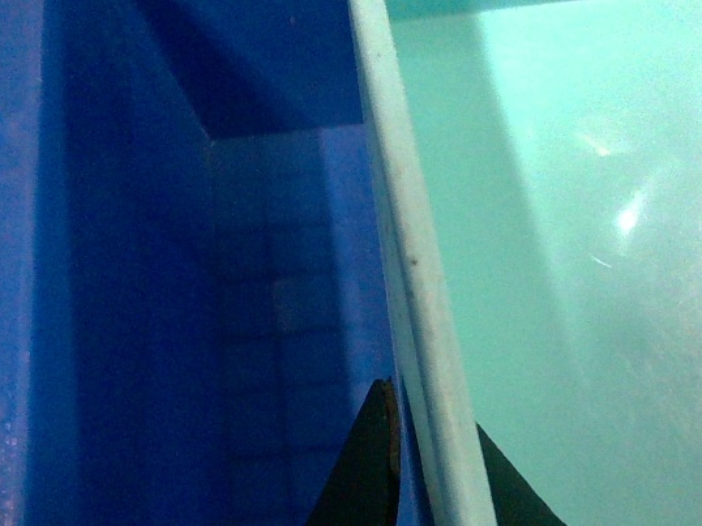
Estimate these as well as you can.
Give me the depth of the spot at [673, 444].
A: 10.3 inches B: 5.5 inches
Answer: B
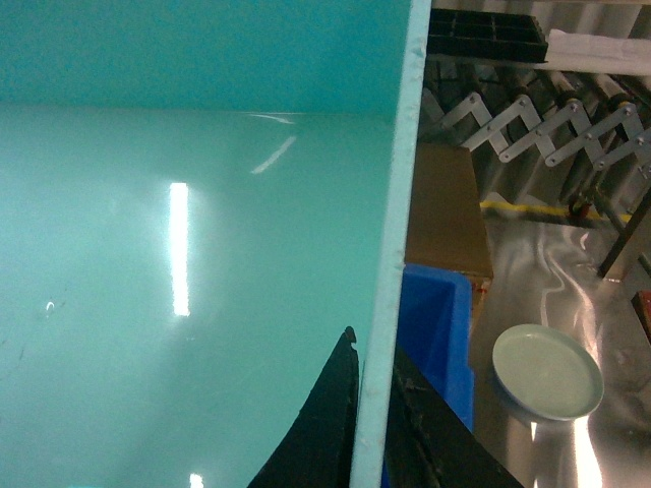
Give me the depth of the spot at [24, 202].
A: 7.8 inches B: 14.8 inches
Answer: A
